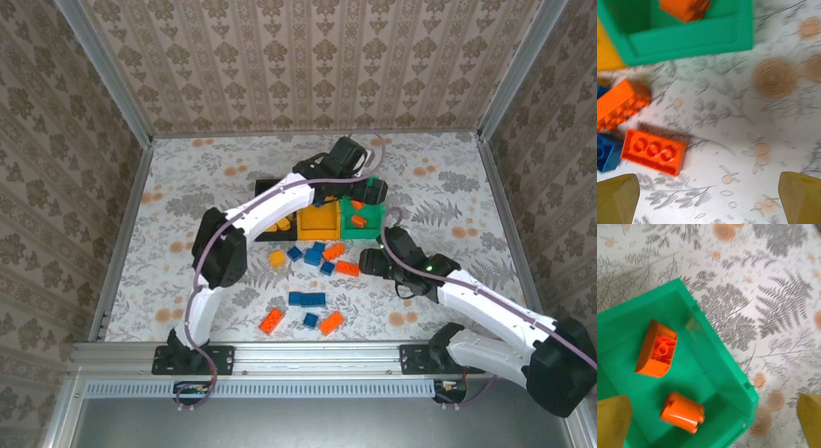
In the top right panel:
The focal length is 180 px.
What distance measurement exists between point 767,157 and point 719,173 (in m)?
0.05

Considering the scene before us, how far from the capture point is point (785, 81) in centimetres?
16.5

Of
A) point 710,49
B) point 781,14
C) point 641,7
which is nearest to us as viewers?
point 710,49

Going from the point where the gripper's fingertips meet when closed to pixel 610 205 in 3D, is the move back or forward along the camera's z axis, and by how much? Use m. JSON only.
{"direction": "back", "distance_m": 0.026}

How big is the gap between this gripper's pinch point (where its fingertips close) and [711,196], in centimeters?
8.9

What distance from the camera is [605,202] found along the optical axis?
64 mm

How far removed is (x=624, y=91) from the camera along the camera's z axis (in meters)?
0.17

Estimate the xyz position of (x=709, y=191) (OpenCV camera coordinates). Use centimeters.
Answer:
(0.1, 7.5, 17.1)

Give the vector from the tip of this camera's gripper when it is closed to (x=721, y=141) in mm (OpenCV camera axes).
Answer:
(12, -7, 81)

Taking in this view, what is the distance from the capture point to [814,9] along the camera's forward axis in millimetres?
165

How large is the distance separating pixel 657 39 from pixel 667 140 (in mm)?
91

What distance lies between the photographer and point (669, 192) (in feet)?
0.59

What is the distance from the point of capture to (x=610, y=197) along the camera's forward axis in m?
0.07

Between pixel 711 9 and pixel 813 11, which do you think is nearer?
pixel 813 11

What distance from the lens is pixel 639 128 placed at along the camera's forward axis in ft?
0.65

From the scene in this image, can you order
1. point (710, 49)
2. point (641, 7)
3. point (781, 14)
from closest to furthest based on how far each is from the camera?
point (710, 49), point (781, 14), point (641, 7)

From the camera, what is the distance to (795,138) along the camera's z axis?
158mm

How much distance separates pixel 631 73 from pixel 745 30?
137mm

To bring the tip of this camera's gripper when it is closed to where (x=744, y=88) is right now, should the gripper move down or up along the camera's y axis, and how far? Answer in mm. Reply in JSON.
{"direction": "up", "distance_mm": 58}

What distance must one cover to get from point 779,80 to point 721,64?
57 millimetres

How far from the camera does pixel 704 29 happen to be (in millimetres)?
143

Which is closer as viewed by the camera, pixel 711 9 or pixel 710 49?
pixel 710 49

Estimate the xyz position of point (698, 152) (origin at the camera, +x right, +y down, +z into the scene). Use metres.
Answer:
(-0.011, 0.040, 0.178)

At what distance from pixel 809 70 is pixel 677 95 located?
0.13 m

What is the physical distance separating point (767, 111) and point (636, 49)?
130 mm

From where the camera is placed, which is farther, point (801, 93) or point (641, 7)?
point (641, 7)

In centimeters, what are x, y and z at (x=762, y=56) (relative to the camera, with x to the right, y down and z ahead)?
(5.1, -5.2, 17.2)
